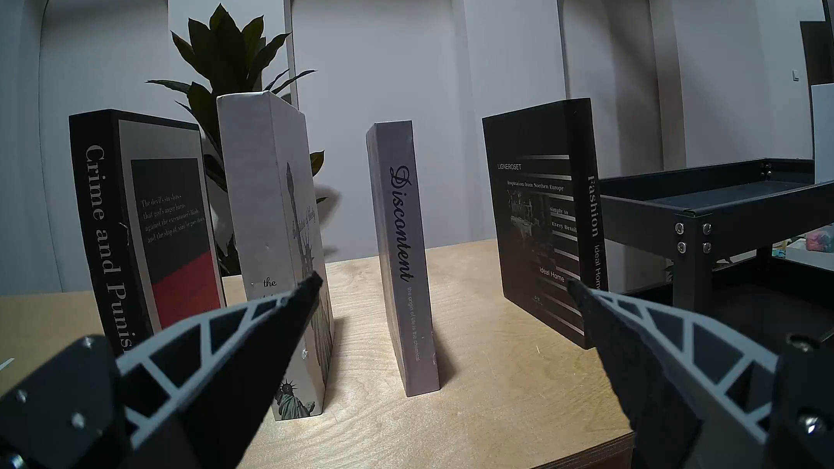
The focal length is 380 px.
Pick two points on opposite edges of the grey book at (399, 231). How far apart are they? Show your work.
Real size ≈ 23.8 cm
Edge pixels: (388, 122), (417, 394)
Apparent size = √((417 − 388)² + (394 − 122)²) = 274 px
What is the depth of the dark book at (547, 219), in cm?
41.4
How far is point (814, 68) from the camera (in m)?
2.653
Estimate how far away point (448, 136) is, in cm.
190.1
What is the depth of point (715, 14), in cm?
209.7
